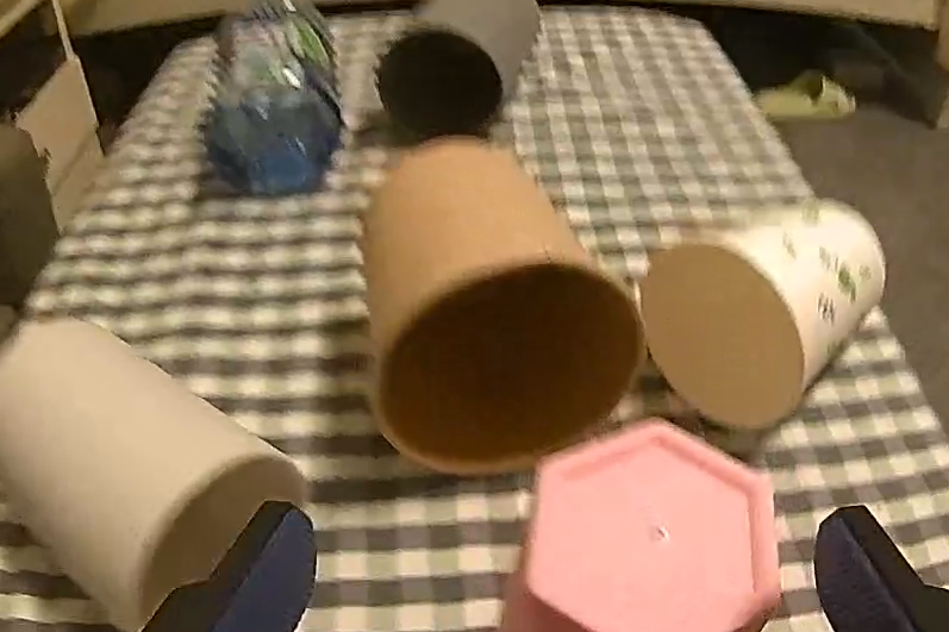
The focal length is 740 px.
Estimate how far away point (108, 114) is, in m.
1.276
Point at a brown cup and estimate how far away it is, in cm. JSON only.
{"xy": [507, 343], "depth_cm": 27.4}
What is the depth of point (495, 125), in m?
0.391
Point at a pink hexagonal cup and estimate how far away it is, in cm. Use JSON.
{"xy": [640, 595], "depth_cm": 12.3}
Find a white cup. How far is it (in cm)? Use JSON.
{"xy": [745, 311], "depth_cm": 23.1}
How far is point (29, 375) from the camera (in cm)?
17.4
